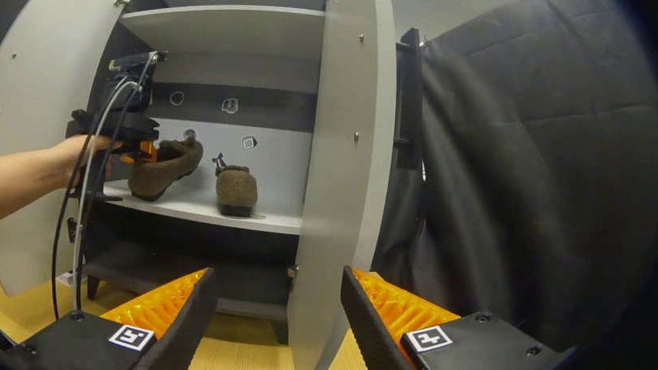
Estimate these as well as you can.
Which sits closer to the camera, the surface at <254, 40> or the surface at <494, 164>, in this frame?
The surface at <254, 40>
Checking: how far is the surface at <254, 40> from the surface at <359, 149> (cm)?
54.2 cm
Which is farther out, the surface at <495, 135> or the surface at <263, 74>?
The surface at <495, 135>
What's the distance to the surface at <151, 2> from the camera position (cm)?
39.7 cm
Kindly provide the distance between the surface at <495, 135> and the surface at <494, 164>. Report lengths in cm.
12.5 cm
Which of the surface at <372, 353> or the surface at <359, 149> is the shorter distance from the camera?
The surface at <372, 353>
